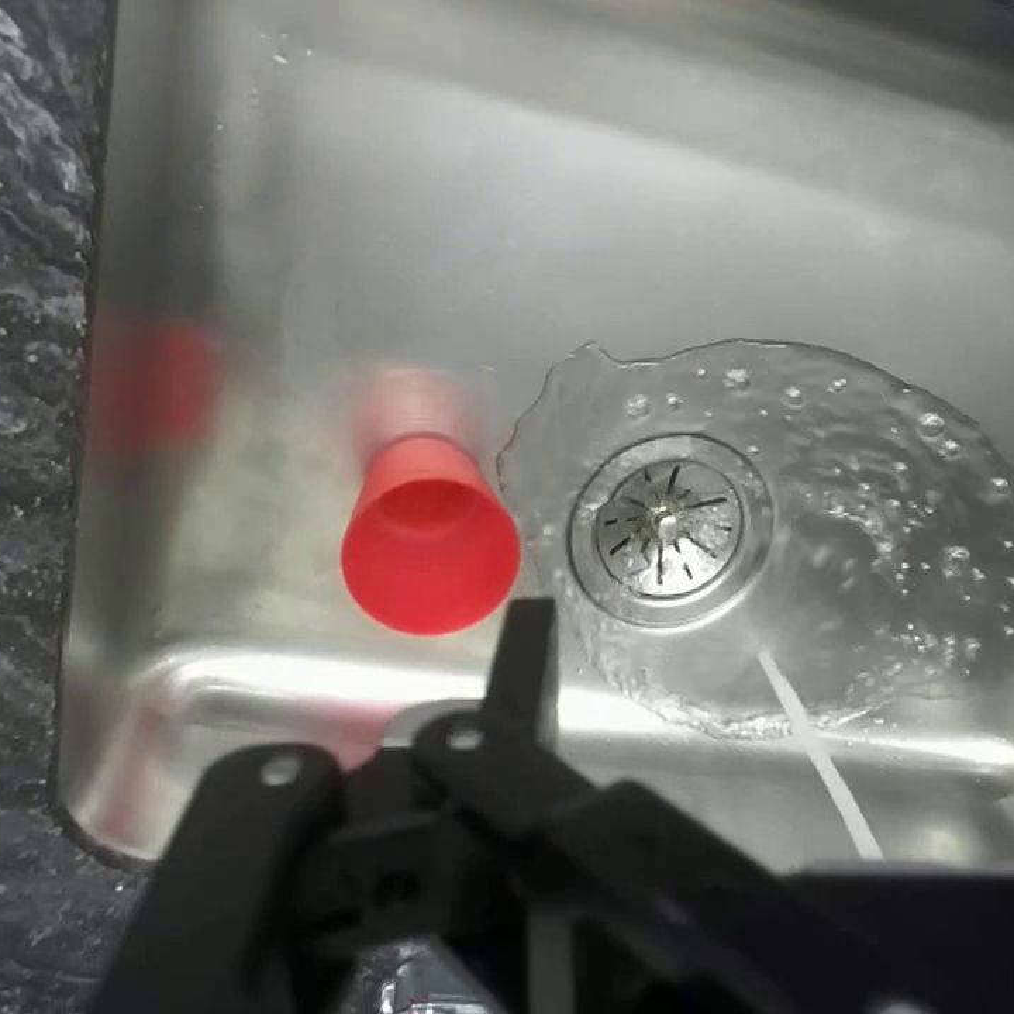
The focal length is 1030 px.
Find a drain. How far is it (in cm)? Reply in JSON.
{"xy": [671, 526], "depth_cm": 55.6}
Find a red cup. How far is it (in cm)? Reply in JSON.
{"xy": [433, 551], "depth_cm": 51.3}
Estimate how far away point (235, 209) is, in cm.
45.0
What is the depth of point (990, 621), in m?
0.619
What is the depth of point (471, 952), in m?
0.112
